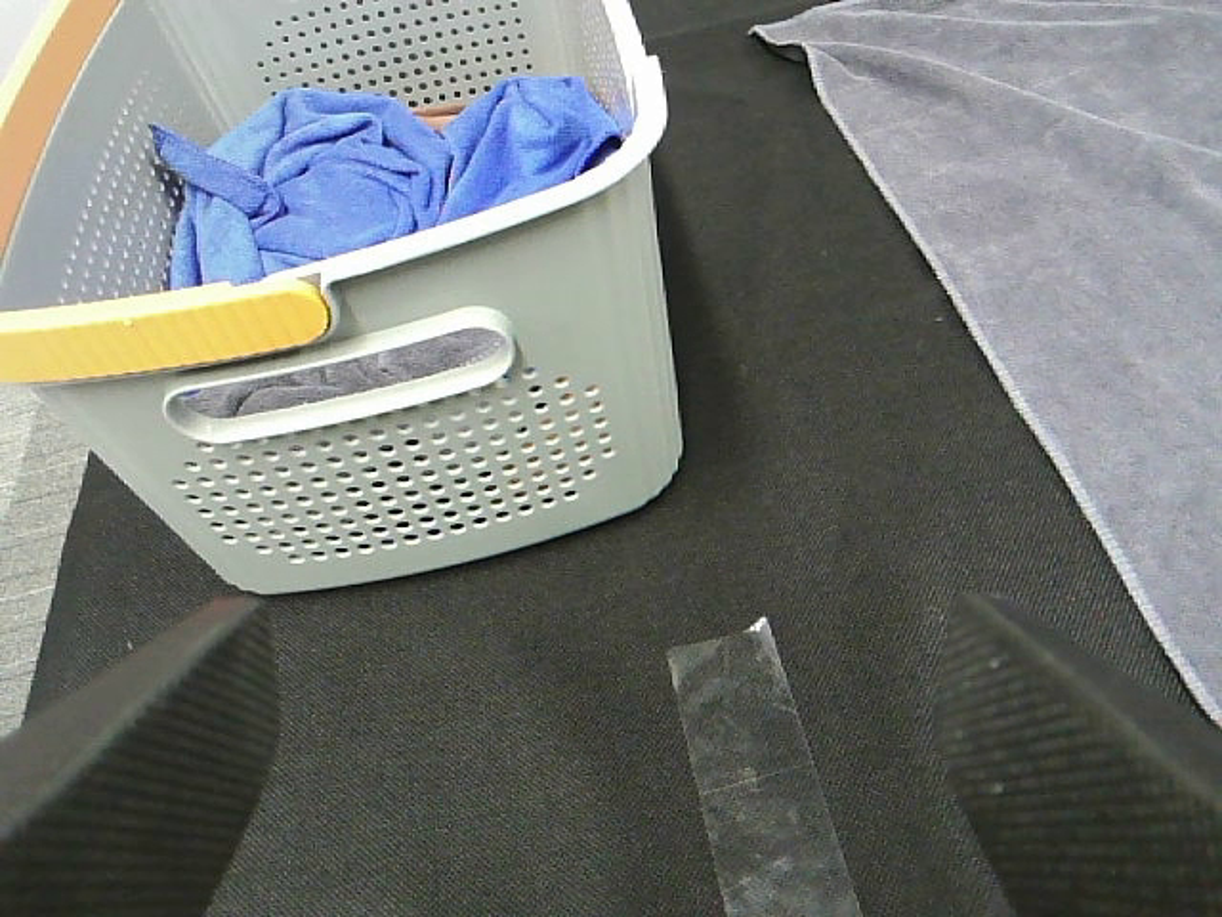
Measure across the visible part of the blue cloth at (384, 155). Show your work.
Real size ≈ 23.4 cm
Edges: (184, 209), (593, 99)
Apparent size = √((593 − 184)² + (209 − 99)²) = 424 px
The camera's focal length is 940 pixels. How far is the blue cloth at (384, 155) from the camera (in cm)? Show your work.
Depth = focal length × real size ÷ apparent size = 940 × 23.4 ÷ 424 = 51.9 cm
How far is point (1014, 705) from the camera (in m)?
0.102
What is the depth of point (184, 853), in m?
0.097
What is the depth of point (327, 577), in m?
0.431
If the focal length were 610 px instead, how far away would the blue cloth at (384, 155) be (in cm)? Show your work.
Depth = focal length × real size ÷ apparent size = 610 × 23.4 ÷ 424 = 33.7 cm
